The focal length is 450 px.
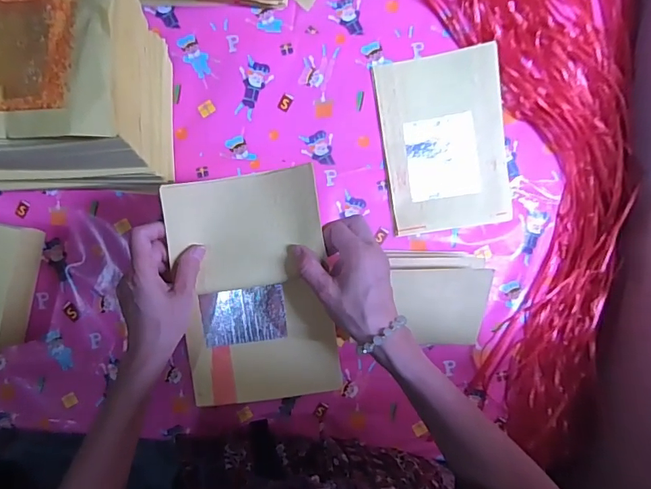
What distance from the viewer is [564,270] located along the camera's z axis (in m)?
0.66

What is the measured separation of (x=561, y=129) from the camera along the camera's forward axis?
2.184ft

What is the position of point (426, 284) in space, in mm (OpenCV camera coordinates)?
(116, 51, 568)

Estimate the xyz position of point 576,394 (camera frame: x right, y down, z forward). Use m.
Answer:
(0.325, 0.201, 0.644)

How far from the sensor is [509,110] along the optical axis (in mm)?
674

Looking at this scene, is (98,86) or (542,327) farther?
(542,327)

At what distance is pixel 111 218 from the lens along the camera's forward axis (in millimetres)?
599

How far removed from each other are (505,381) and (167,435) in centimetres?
47.5

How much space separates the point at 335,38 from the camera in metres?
0.64

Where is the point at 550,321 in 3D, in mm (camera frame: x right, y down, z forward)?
(295, 106, 656)

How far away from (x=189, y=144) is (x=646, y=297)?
1.997 ft

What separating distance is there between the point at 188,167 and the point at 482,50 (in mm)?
420

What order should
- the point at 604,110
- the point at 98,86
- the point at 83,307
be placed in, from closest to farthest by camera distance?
the point at 98,86 → the point at 83,307 → the point at 604,110

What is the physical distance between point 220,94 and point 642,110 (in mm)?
544

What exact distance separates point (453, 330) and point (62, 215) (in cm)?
53.5

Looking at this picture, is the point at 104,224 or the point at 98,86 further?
the point at 104,224

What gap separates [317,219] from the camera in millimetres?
454

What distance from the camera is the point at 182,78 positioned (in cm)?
61.3

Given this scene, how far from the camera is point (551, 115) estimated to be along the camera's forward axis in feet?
2.18

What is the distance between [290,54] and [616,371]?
1.944 feet

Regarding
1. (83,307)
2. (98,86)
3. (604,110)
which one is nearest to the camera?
(98,86)

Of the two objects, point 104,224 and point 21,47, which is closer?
point 21,47

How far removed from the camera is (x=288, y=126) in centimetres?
63.3
